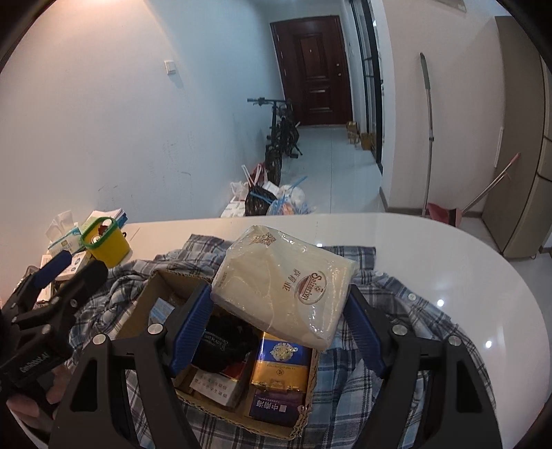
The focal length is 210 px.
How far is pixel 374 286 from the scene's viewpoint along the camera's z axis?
24.2 cm

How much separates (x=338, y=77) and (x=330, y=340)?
4.006 m

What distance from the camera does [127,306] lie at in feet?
1.038

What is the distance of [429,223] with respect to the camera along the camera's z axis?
34.9 cm

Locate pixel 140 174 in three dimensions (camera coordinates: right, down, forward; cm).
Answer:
(-63.6, -26.5, 83.4)

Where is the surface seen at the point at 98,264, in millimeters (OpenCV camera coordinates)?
(-120, 23, 106)

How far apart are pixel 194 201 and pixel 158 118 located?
0.566 metres

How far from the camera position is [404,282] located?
10.72 inches

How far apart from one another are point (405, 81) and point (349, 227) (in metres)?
1.141

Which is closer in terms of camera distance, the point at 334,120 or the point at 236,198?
the point at 236,198

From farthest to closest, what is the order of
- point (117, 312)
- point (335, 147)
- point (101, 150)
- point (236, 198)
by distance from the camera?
point (335, 147) > point (236, 198) > point (101, 150) > point (117, 312)

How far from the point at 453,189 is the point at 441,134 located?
0.437 metres

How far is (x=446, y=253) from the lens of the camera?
0.286 m

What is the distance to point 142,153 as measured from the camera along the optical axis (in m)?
0.826

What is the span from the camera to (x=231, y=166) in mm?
1700

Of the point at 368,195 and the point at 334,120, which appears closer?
the point at 368,195

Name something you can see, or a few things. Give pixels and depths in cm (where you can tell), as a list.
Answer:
- white rounded table (465, 263)
- gold carton (279, 363): 17.8 cm
- dark blue packet (272, 408): 15.7 cm
- open cardboard box (138, 311): 20.4 cm

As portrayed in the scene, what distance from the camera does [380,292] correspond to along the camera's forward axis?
22.8 cm
